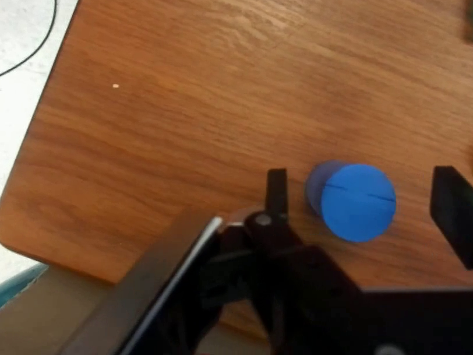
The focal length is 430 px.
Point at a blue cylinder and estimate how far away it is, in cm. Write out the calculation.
Pixel: (349, 189)
Opposite edges: (344, 239), (355, 164)
Span in pixels = √((355 - 344)² + (239 - 164)²) = 76 px
Actual span ≈ 2.9 cm
Depth = focal length · actual span / span in pixels = 430 · 2.9 / 76 = 16.4 cm
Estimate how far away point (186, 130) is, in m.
0.220
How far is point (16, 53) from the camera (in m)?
0.969
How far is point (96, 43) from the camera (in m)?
0.220
